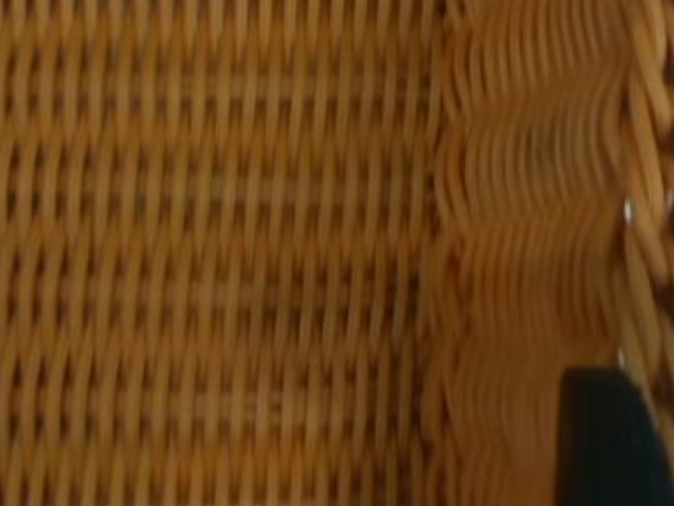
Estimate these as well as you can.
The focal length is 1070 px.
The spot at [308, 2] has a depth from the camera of 24.8 centimeters.
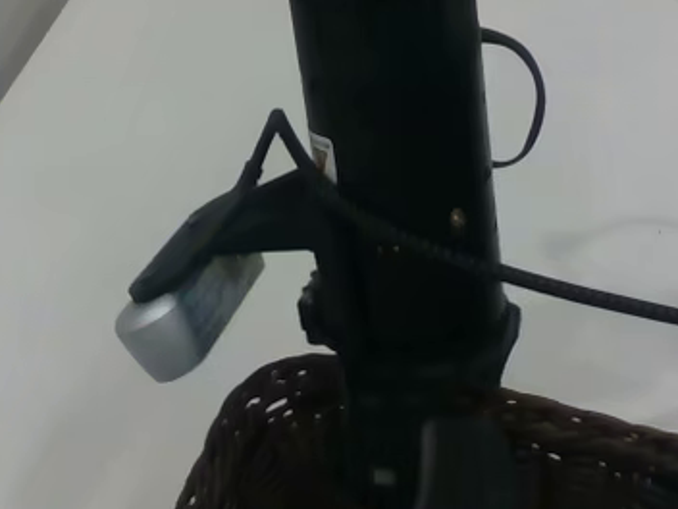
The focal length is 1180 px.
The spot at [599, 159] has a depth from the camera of 72.2 centimeters.
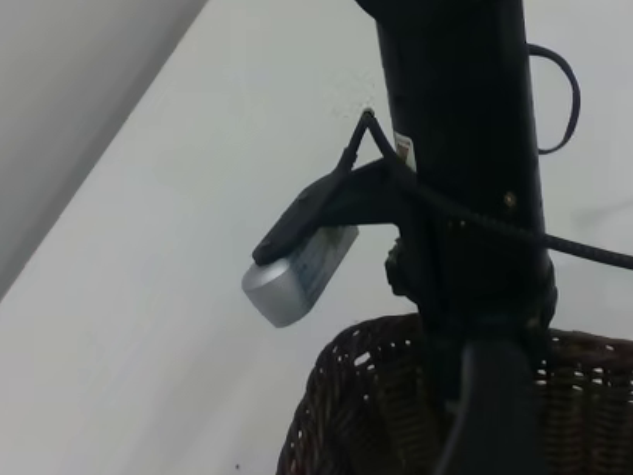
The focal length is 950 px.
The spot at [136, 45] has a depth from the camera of 95.5 centimeters.
